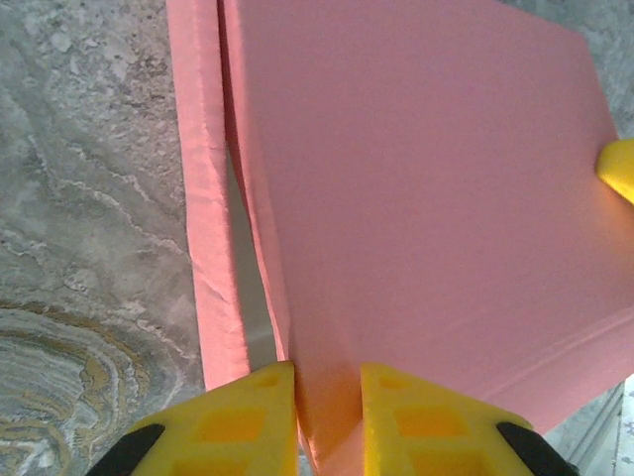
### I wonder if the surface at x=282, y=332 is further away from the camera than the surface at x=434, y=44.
no

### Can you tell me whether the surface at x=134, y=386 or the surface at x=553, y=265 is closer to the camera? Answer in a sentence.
Of the surface at x=134, y=386 and the surface at x=553, y=265, nearest the camera position is the surface at x=134, y=386.

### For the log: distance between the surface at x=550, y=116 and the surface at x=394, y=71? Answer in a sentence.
Taking depth into account, the surface at x=550, y=116 and the surface at x=394, y=71 are 0.082 m apart.

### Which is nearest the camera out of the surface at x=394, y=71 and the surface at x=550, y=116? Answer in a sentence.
Of the surface at x=394, y=71 and the surface at x=550, y=116, the lower depth value goes to the surface at x=394, y=71.

